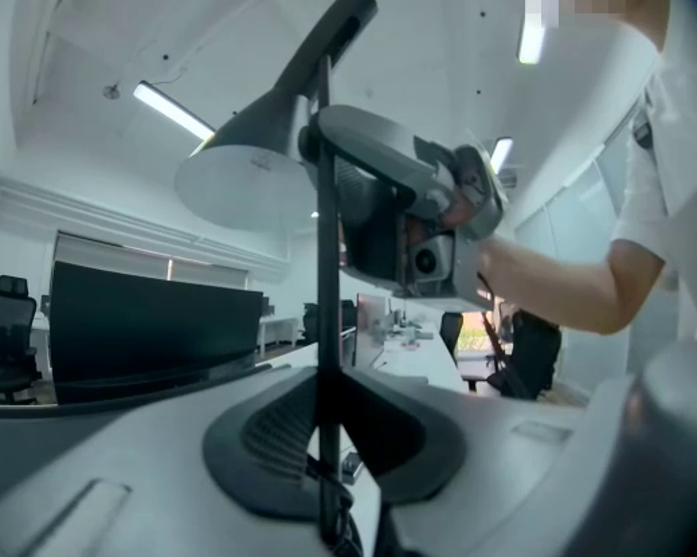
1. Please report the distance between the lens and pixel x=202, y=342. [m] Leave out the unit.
0.48
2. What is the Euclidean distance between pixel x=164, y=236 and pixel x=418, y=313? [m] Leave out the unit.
4.65
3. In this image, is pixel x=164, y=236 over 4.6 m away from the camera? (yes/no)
no
